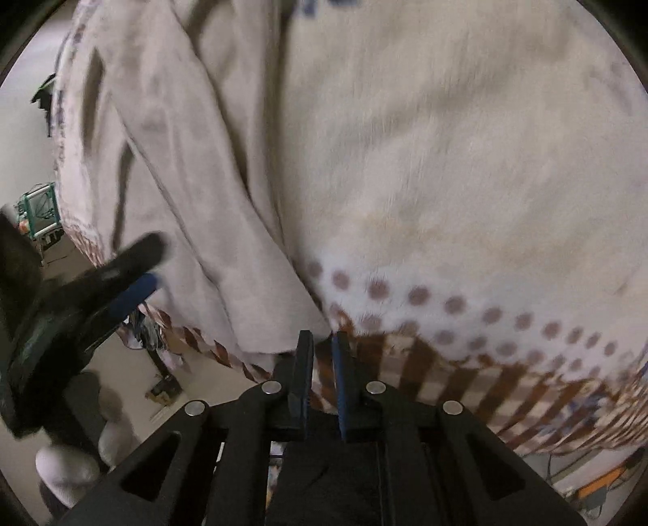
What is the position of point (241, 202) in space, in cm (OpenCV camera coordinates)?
(-3.9, -3.7, 12.5)

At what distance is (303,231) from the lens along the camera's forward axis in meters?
0.120

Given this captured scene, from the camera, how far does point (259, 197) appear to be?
120 millimetres

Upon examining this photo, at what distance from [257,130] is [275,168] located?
21mm

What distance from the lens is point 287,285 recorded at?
13.5cm

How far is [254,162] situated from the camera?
4.33 inches

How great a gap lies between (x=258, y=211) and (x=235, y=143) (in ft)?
0.130

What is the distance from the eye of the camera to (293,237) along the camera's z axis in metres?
0.126

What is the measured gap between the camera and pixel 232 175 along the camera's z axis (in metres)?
0.120

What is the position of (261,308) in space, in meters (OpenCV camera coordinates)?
(-0.031, 0.021, 0.141)

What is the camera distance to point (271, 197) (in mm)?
119

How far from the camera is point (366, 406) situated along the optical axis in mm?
76

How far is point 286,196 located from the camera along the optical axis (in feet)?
0.384

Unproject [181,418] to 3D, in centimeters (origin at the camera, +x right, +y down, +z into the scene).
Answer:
(-4.5, 4.9, 6.4)

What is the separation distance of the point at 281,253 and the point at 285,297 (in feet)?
0.081

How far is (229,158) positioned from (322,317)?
0.332 ft
